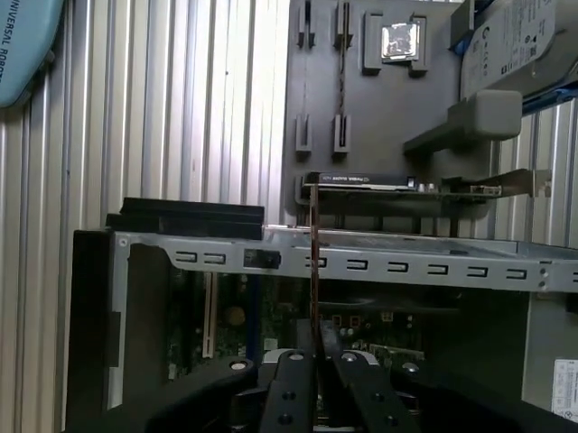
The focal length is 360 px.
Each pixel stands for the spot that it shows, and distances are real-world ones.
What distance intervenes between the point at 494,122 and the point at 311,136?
0.509 ft

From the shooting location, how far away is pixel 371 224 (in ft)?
1.186

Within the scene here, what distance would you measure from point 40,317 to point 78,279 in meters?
0.222

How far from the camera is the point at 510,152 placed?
0.363 metres

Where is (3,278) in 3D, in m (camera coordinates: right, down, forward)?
(-0.285, 0.057, 0.350)

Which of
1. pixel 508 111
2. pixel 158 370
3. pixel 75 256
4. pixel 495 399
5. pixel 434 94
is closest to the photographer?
pixel 495 399

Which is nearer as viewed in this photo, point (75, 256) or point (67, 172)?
point (75, 256)

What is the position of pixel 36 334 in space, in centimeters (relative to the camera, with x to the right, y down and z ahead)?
(-25.3, 11.4, 35.3)

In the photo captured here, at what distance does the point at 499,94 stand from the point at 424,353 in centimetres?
24.1

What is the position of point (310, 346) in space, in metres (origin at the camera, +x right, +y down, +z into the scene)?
(0.008, 0.047, 0.134)

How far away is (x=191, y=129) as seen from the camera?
1.155ft

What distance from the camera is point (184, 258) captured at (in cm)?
18.9

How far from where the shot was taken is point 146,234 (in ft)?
0.638

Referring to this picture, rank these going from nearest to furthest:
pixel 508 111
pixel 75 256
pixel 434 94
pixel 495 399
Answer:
1. pixel 495 399
2. pixel 75 256
3. pixel 508 111
4. pixel 434 94

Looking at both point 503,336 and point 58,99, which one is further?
point 58,99

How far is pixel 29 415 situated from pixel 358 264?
1.248 ft

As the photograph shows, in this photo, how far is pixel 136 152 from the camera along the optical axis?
35.1 cm

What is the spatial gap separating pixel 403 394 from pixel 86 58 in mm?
398

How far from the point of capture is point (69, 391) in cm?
19.3

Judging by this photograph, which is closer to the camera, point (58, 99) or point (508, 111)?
point (508, 111)

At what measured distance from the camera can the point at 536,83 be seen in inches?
9.81

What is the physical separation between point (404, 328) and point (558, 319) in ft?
0.516

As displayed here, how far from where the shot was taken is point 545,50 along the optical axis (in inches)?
9.51
